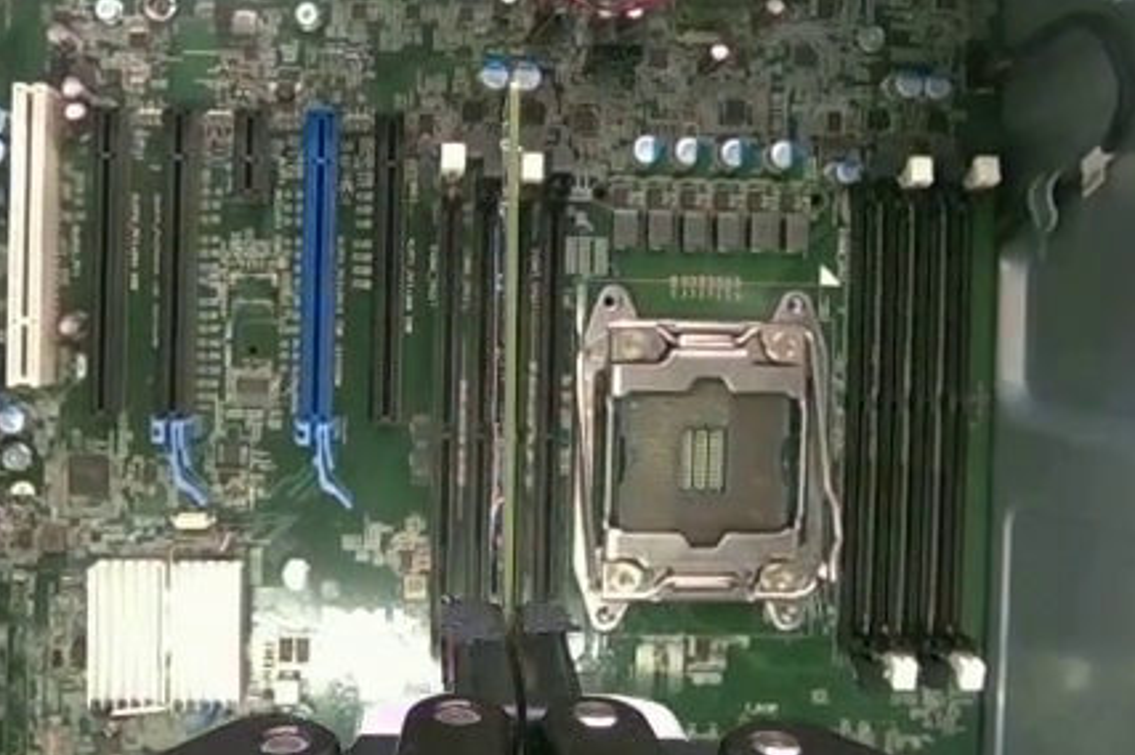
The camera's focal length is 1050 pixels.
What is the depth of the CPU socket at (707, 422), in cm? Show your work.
Physical span: about 8.3 cm
Edges: (707, 323), (707, 599)
Apparent span = 599 - 323 = 276 px
Depth = focal length * physical span / apparent span = 1050 * 8.3 / 276 = 31.6 cm
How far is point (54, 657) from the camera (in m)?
0.307
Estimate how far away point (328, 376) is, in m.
0.305
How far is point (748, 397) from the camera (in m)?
0.314
